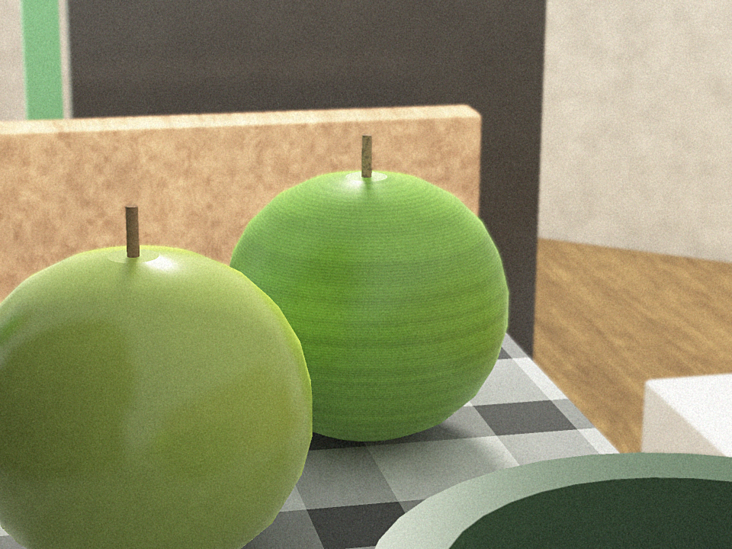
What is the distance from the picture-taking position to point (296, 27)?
1767mm

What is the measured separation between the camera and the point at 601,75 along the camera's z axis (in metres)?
3.880

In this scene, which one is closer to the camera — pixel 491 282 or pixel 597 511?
pixel 597 511

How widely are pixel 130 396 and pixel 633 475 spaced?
3.67 inches

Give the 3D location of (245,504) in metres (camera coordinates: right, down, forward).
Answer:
(-0.023, 0.044, 0.319)

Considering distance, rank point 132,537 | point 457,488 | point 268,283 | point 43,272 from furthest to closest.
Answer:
point 268,283 → point 43,272 → point 132,537 → point 457,488

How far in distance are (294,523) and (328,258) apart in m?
0.060

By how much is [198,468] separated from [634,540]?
0.272 ft

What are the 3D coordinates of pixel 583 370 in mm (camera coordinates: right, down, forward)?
(409, 181, 3149)

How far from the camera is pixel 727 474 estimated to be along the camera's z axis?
27.2cm

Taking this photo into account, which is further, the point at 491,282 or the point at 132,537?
the point at 491,282

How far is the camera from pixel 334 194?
15.39 inches

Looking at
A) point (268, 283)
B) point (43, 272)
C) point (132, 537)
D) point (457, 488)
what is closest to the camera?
point (457, 488)

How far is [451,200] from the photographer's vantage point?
0.400m

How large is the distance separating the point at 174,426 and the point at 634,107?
3.642 meters

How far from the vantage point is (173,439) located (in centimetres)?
30.6

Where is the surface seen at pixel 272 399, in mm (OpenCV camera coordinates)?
(-18, 24, 319)

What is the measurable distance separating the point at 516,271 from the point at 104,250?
5.181ft

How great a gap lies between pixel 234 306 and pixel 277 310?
0.016 meters

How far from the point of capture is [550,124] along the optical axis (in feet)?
13.015

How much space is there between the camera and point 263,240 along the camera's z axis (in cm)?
39.0

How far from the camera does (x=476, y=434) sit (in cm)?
41.5

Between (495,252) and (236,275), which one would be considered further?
(495,252)
